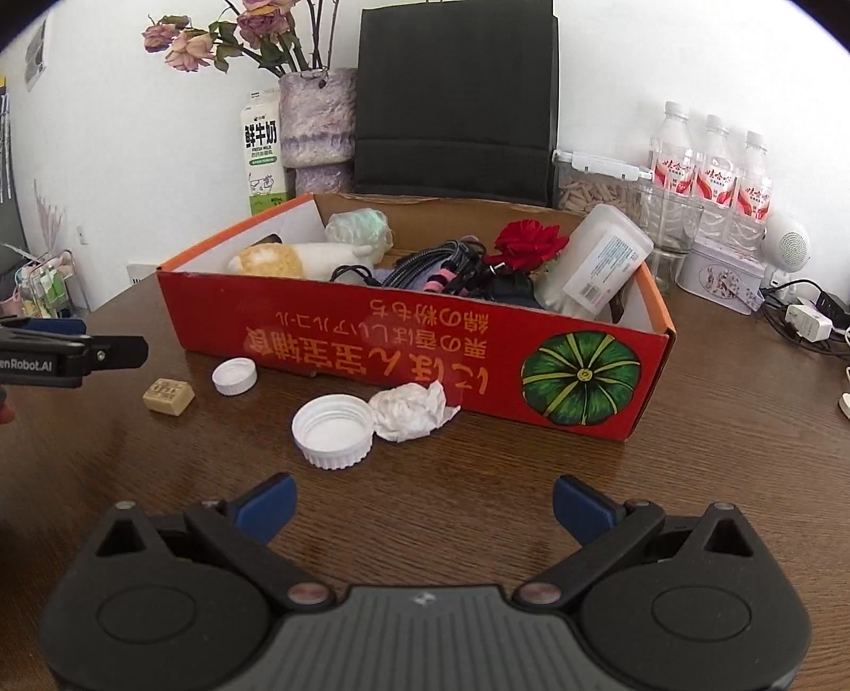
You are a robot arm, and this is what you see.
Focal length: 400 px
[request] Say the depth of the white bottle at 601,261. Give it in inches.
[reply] I'd say 8.7 inches.
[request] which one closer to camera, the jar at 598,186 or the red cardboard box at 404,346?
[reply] That would be the red cardboard box.
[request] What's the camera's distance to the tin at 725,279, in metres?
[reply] Looks like 0.343 metres.
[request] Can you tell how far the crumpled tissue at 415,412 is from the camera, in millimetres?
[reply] The crumpled tissue at 415,412 sits about 197 millimetres away.
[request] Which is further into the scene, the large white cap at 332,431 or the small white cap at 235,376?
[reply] The small white cap is the farther one.
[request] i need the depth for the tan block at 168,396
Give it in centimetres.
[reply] Depth: 21.2 centimetres.
